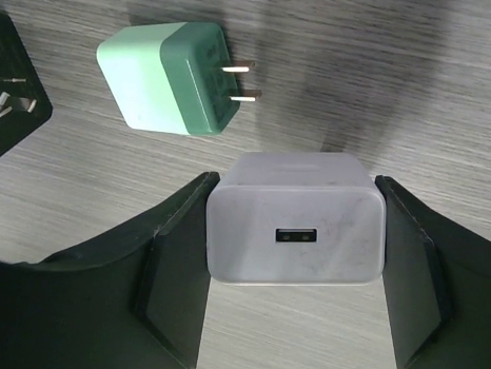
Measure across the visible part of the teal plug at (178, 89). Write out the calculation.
True span ≈ 4.3 cm
Opposite edges: (175, 23), (181, 133)
Apparent span = √((181 − 175)² + (133 − 23)²) = 110 px
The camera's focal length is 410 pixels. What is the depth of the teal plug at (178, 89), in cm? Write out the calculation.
Distance = focal length × true span ÷ apparent span = 410 × 4.3 ÷ 110 = 16.0 cm
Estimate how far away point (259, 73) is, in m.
0.171
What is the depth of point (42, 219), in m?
0.300
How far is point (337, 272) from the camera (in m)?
0.121
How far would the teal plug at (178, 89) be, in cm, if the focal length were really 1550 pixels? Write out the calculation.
Distance = focal length × true span ÷ apparent span = 1550 × 4.3 ÷ 110 = 60.6 cm
